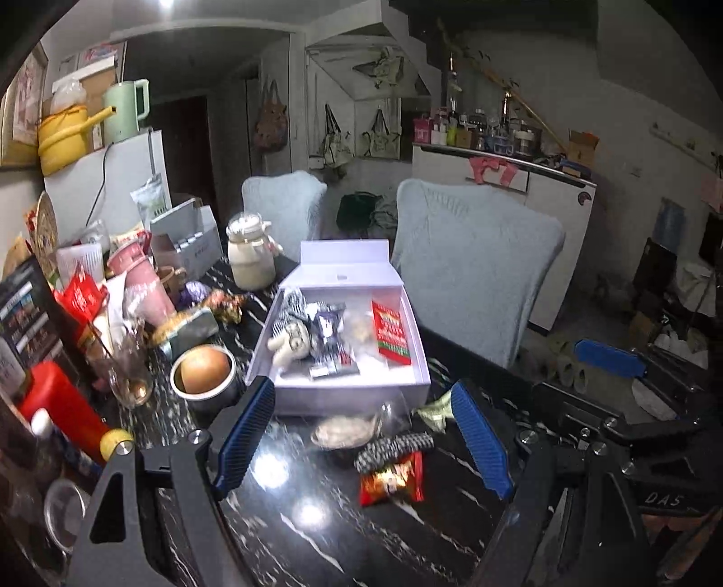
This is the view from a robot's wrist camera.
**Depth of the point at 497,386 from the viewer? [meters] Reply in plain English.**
0.362 m from the camera.

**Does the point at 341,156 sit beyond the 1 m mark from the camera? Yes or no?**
Yes.

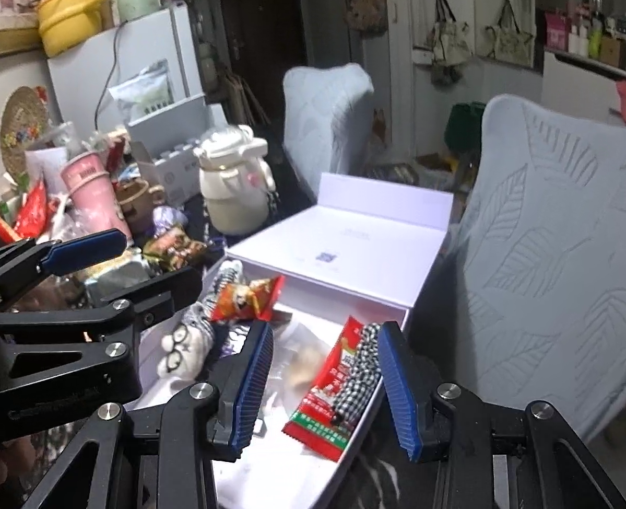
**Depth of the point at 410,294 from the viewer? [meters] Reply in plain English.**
0.295 m from the camera.

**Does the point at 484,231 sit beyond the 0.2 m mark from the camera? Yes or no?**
Yes.

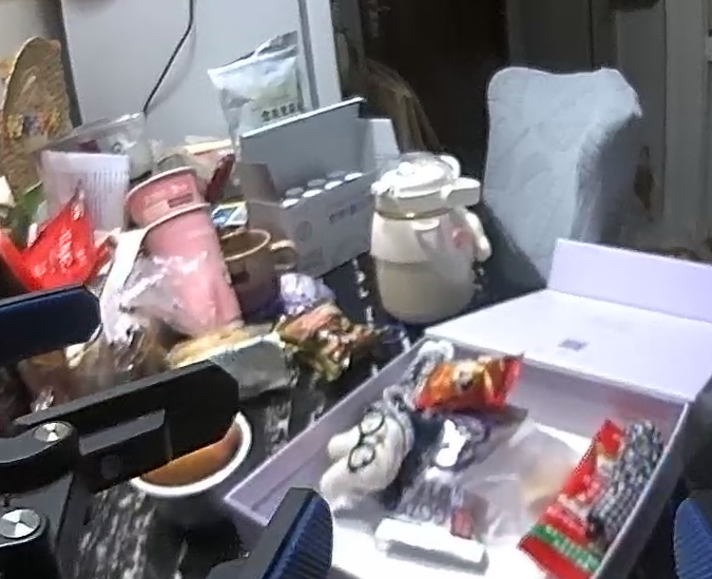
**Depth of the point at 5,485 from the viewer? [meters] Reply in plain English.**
0.097 m from the camera.

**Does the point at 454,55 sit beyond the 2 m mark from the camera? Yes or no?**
Yes.

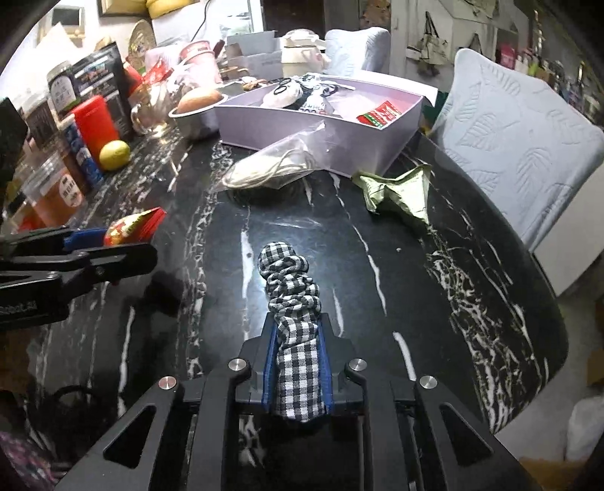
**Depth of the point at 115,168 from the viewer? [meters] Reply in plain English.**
0.289 m from the camera.

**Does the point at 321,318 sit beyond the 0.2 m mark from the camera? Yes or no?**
No.

